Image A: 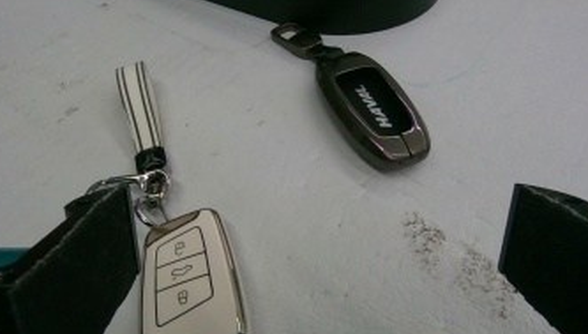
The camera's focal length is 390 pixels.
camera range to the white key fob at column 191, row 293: 140 mm
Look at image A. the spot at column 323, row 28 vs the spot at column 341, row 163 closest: the spot at column 341, row 163
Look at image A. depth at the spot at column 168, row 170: 199 mm
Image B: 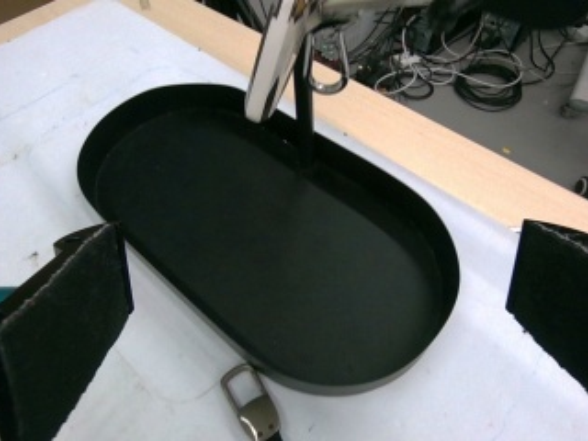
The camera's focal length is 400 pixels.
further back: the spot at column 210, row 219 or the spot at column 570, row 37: the spot at column 570, row 37
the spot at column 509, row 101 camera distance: 1330 mm
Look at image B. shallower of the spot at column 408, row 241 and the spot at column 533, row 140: the spot at column 408, row 241
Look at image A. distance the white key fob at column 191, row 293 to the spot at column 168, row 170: 80 mm
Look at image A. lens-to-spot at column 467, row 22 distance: 279 mm
